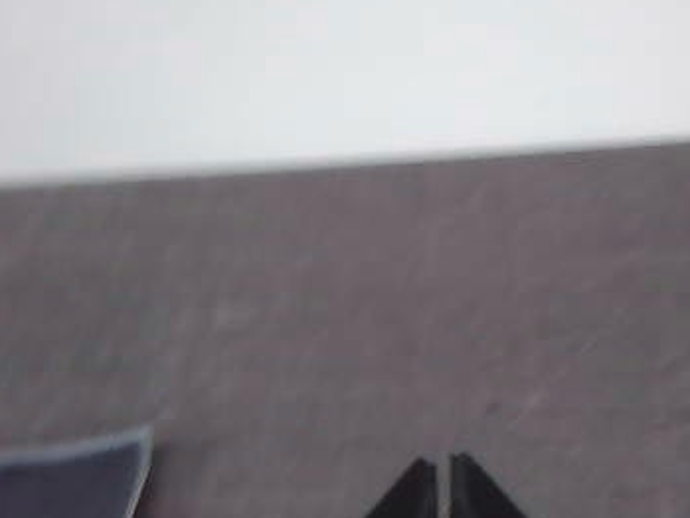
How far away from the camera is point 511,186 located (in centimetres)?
68.5

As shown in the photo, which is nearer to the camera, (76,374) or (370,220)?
(76,374)

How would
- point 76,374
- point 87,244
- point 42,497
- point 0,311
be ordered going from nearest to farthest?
1. point 42,497
2. point 76,374
3. point 0,311
4. point 87,244

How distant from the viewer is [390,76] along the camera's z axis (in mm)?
704

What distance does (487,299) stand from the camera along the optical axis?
578 mm

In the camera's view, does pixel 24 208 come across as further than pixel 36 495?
Yes

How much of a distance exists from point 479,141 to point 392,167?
0.246ft

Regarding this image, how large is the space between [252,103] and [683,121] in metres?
0.348

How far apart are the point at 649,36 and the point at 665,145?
9.3 centimetres

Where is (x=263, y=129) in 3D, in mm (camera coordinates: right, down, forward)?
(-65, -105, 738)

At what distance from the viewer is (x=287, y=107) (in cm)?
72.5

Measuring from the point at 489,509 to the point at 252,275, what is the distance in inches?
20.88

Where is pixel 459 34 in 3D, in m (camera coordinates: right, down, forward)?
(0.088, -0.171, 0.680)

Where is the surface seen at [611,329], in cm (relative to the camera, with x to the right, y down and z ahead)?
(16.5, 4.4, 54.0)

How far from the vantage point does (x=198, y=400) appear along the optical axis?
535 mm

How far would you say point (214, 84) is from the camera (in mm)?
718

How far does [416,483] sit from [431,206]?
57.0 centimetres

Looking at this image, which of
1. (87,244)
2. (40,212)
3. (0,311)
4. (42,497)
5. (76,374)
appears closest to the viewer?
(42,497)

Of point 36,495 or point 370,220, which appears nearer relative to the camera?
point 36,495

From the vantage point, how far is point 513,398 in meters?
0.504

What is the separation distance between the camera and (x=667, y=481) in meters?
0.442

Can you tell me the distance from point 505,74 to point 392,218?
148mm

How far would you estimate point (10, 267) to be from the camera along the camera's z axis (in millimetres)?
671
